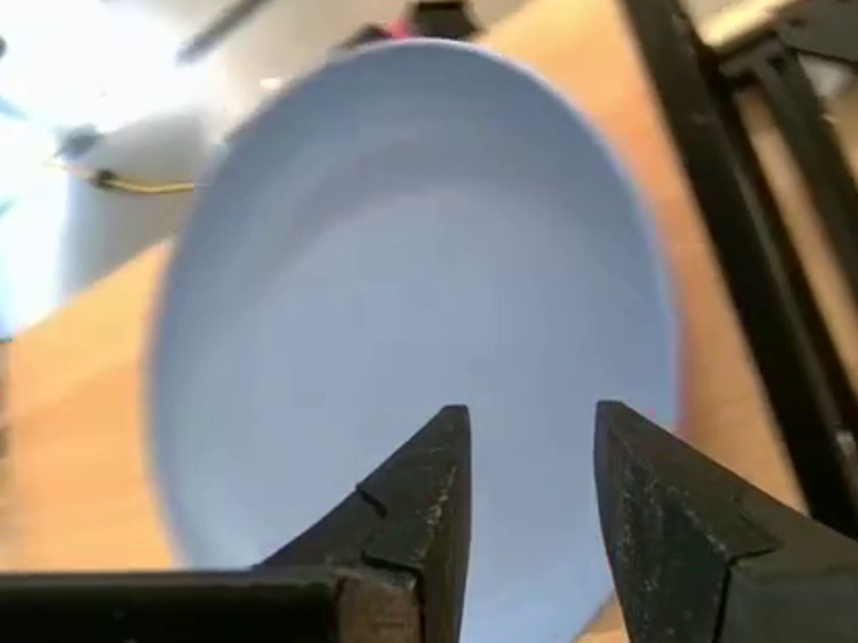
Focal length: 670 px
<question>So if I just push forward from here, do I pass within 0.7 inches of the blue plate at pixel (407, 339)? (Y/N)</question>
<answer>N</answer>
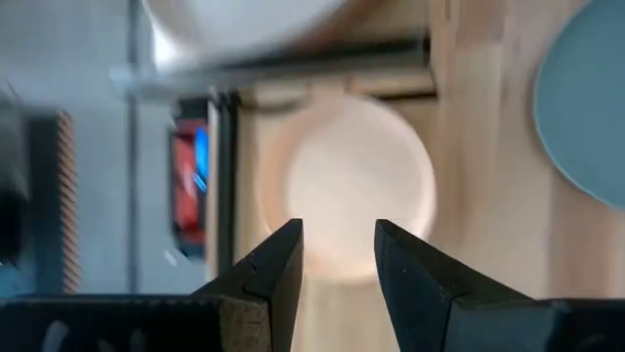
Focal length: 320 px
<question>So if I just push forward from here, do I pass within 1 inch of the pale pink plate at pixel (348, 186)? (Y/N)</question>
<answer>N</answer>
